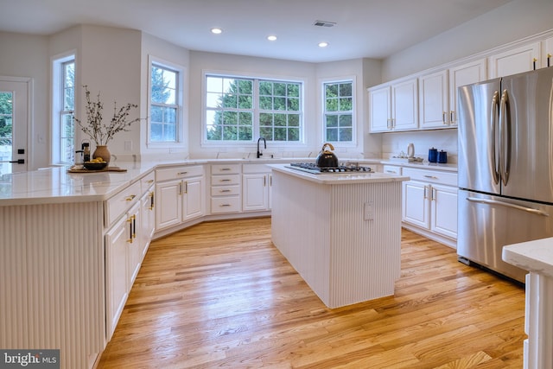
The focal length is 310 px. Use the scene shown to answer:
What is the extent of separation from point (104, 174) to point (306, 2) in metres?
2.56

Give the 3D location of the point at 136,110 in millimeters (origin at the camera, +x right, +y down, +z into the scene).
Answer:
(-1809, -957, 3949)

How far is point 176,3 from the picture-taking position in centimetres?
322

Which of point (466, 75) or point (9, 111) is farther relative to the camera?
point (9, 111)

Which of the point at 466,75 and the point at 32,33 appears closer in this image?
the point at 466,75

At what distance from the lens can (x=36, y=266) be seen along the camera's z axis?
132cm

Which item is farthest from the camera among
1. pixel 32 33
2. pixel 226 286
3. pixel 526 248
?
pixel 32 33

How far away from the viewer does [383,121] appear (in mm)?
4723

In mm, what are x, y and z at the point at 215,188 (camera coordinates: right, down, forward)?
(-893, 63, 4492)

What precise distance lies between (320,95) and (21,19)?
13.9ft

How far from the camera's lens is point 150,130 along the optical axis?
4.23m

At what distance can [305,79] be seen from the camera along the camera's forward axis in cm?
539

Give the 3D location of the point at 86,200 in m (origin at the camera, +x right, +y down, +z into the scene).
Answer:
(-0.81, 0.07, 1.32)

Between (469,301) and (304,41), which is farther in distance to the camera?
(304,41)

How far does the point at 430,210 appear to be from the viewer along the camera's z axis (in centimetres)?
353

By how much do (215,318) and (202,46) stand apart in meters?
3.95

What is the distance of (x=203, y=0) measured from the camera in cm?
315

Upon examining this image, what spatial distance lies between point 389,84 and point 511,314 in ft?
11.3

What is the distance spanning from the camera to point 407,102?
4.21m

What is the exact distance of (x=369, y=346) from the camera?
5.53 feet

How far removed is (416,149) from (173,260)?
361cm

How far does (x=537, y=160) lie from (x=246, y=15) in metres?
3.10

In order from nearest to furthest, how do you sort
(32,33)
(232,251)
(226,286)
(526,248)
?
(526,248) < (226,286) < (232,251) < (32,33)
